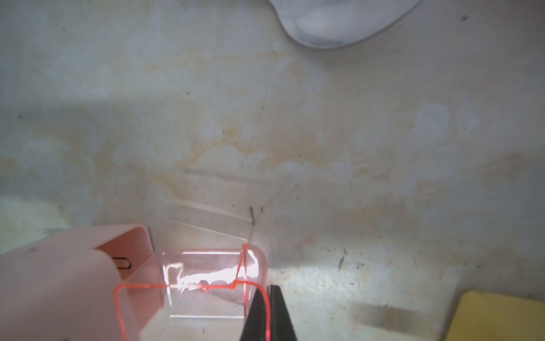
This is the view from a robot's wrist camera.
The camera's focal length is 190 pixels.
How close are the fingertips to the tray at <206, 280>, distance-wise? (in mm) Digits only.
45
